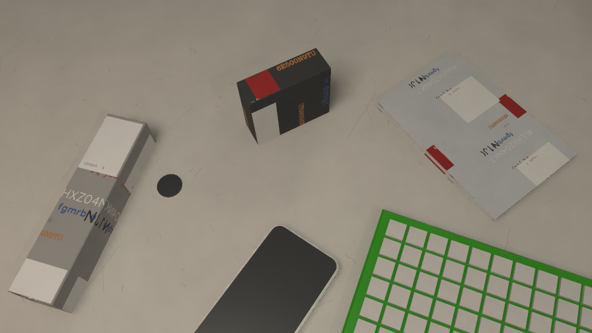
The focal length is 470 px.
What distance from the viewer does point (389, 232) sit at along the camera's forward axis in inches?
16.85

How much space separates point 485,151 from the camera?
472mm

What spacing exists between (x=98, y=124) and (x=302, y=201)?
0.802ft

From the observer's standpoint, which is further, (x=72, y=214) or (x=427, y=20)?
(x=427, y=20)

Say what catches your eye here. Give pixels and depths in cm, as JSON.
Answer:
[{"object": "box", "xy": [85, 215], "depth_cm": 42.5}, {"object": "coin", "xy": [169, 185], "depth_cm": 47.5}]

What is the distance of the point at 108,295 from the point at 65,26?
35.5cm

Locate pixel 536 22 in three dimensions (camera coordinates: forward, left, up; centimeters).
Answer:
(56.2, -28.8, 17.3)

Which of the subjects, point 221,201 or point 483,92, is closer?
point 221,201

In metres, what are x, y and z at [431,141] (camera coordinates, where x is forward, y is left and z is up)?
(0.480, -0.139, 0.025)

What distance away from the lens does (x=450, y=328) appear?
1.281 ft

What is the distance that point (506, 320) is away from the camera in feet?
1.28

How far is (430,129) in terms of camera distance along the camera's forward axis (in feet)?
1.60

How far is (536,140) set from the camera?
47.6 centimetres

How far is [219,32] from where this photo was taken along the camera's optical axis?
0.57m

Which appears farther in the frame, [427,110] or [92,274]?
[427,110]

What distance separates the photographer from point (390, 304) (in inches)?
15.79

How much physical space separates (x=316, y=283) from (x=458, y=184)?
0.17 meters

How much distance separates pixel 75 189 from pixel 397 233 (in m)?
0.30
